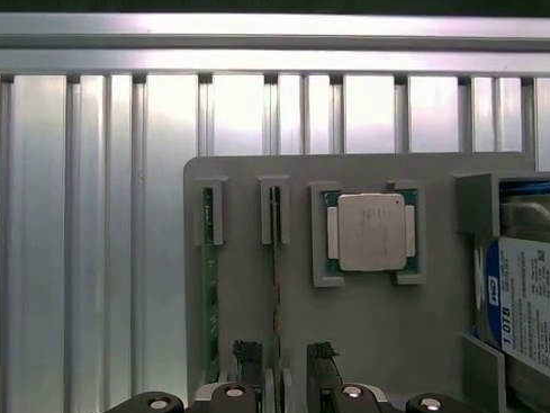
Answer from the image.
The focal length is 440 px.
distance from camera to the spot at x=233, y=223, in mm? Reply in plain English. It's about 257 mm away.
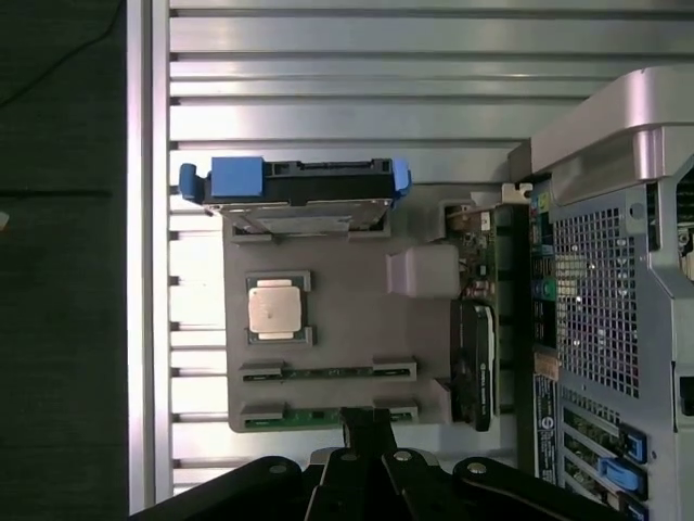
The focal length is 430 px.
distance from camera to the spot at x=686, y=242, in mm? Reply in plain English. It's about 364 mm away.
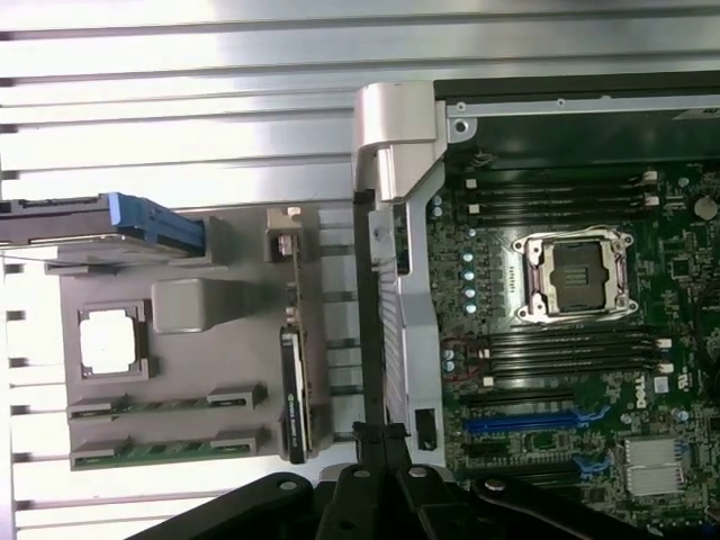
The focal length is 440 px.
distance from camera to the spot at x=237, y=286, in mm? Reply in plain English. It's about 355 mm away.
